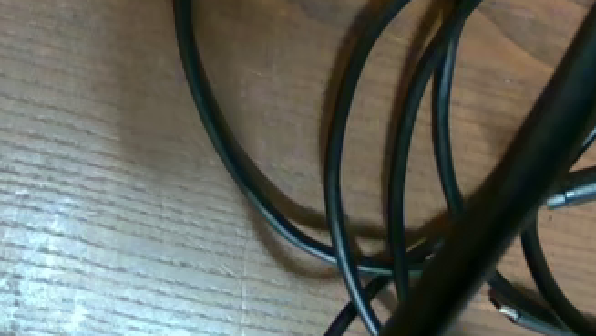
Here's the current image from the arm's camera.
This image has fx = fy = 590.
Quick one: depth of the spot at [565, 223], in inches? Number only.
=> 7.7
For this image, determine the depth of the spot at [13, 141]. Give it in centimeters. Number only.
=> 15.4
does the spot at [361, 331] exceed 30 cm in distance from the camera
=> No.
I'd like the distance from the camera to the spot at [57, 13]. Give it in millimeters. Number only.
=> 150
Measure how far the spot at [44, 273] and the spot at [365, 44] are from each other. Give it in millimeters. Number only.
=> 110
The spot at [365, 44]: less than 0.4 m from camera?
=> Yes.
